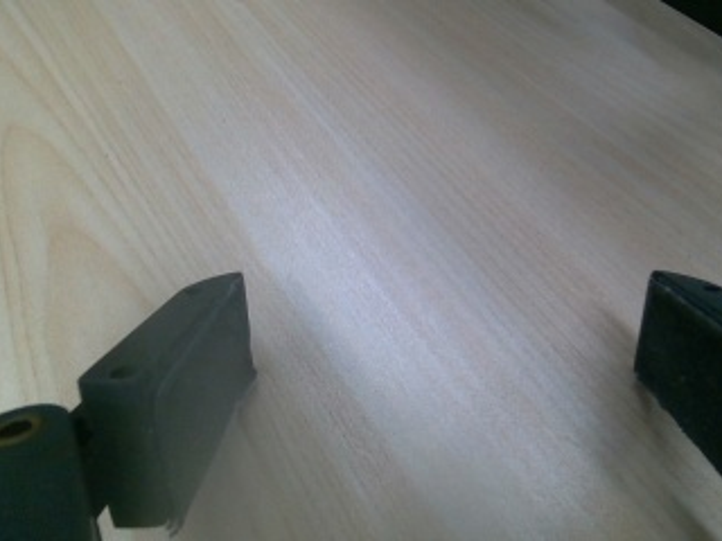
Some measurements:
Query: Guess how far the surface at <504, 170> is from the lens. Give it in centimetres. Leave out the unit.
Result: 12.6
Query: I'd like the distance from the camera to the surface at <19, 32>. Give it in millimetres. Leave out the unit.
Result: 169
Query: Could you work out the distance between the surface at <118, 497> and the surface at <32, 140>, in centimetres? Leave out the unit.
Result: 12.1
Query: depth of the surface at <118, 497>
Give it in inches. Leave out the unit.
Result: 2.5
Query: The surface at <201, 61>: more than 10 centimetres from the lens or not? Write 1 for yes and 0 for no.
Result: 1
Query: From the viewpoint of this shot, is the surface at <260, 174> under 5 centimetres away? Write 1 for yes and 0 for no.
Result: 0
